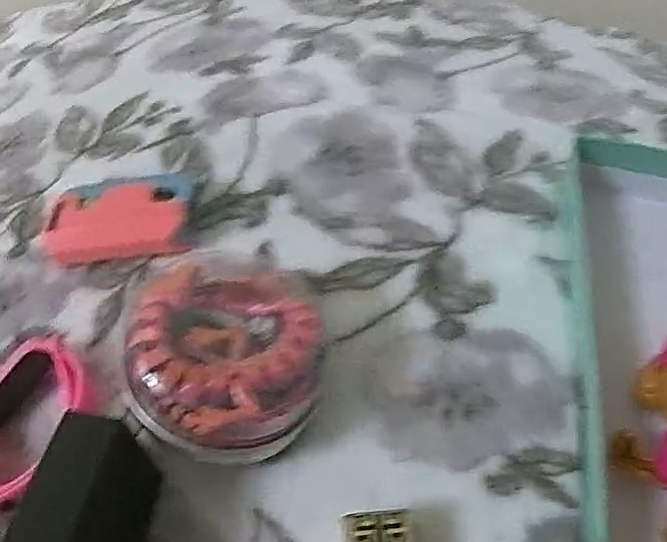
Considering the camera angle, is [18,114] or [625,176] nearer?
[625,176]

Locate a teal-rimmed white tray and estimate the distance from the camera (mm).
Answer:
[588, 394], 180 mm

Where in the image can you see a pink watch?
[21, 417]

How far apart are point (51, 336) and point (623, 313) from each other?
0.746 feet

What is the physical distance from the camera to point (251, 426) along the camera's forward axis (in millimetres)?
180

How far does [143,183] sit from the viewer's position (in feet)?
0.881

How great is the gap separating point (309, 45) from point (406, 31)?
6.0 cm

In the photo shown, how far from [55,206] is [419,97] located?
0.624 ft

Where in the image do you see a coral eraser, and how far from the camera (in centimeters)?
(116,221), 25.6 centimeters

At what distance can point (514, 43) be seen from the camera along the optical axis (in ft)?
1.176

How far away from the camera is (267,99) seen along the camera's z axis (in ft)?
1.085

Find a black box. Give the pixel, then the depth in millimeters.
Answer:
(84, 512), 156 millimeters

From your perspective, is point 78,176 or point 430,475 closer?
point 430,475

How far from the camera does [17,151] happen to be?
0.333 metres

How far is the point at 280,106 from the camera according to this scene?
0.326 metres

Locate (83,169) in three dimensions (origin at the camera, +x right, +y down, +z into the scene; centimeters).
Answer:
(-13.5, -6.1, 31.1)

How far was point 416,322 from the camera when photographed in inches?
9.15

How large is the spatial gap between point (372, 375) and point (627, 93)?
0.787 ft

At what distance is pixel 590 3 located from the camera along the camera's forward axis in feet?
1.267

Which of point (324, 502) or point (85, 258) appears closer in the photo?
point (324, 502)

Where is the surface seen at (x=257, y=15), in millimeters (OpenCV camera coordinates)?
(-57, -177, 395)
